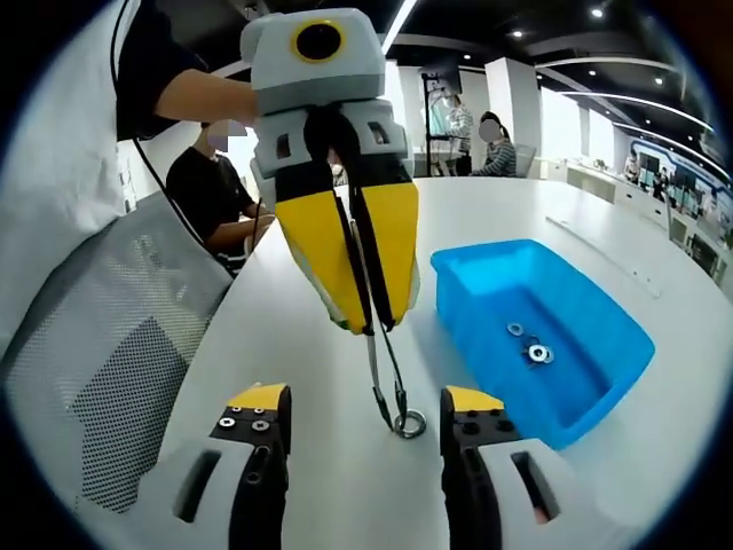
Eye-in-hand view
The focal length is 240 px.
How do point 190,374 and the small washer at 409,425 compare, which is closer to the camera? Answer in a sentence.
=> Comparing how far point 190,374 and the small washer at 409,425 are from the camera, the nearer is the small washer at 409,425.
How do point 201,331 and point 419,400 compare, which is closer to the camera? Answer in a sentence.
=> Comparing how far point 201,331 and point 419,400 are from the camera, the nearer is point 419,400.
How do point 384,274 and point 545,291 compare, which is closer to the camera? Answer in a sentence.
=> Comparing how far point 384,274 and point 545,291 are from the camera, the nearer is point 384,274.
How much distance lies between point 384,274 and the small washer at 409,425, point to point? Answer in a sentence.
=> The straight-line distance between point 384,274 and the small washer at 409,425 is 105 millimeters.
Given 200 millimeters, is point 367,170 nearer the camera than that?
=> Yes
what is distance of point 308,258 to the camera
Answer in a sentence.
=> Point 308,258 has a depth from the camera of 70 millimeters.
